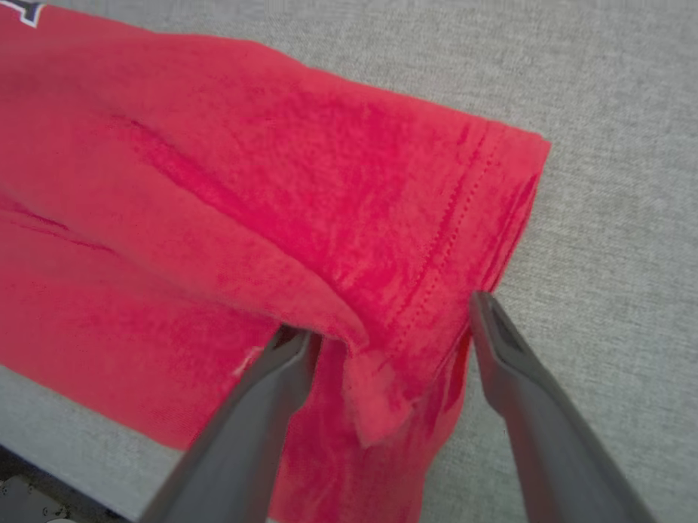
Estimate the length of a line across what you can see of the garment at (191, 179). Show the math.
True size: about 14.5 cm
Opposite edges: (113, 419), (237, 40)
Apparent size = sqrt((237 - 113)^2 + (419 - 40)^2) = 399 px
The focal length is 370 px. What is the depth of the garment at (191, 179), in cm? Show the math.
Distance from the camera = focal length * true size / apparent size = 370 * 14.5 / 399 = 13.4 cm
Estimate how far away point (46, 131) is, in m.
0.145
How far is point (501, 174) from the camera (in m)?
0.115
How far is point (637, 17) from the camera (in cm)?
13.2
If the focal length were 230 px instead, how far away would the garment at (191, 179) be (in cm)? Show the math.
Distance from the camera = focal length * true size / apparent size = 230 * 14.5 / 399 = 8.4 cm
